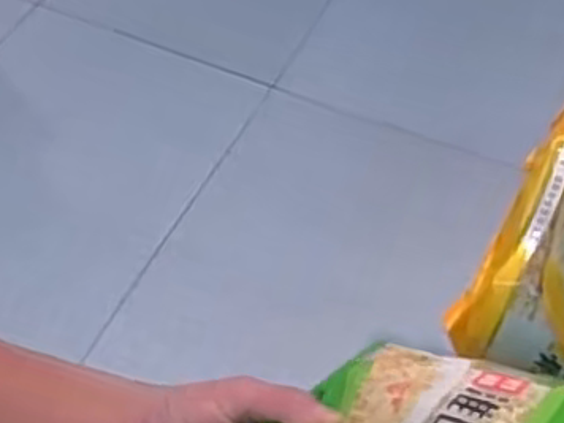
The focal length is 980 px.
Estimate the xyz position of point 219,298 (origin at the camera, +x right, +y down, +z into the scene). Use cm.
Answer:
(-12.0, 16.5, 191.0)

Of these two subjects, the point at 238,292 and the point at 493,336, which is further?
the point at 238,292

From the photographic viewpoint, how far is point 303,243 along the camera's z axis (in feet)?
6.430

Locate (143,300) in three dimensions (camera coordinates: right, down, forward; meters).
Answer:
(-0.262, 0.166, 1.887)

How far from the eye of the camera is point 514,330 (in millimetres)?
668

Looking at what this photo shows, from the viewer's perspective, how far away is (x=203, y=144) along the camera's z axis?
2.025 metres

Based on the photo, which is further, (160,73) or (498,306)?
(160,73)

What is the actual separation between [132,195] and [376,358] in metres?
1.497

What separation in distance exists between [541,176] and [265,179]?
128.6 centimetres

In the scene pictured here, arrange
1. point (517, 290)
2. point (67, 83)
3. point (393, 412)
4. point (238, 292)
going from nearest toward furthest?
1. point (393, 412)
2. point (517, 290)
3. point (238, 292)
4. point (67, 83)

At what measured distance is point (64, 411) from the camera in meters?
0.560

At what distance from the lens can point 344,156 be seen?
1.992m

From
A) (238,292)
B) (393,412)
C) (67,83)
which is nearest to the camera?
(393,412)

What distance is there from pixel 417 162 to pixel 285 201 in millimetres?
276

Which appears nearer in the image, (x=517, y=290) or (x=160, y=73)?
(x=517, y=290)

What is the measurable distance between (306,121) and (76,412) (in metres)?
1.475

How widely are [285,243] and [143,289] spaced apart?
11.47 inches

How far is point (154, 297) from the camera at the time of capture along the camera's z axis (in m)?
1.895

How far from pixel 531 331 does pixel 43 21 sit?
1.762 meters

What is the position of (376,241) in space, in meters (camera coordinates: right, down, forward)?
(0.187, 0.058, 1.950)

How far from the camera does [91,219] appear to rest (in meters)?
1.997

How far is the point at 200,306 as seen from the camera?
6.236 feet

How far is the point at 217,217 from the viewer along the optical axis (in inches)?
77.88
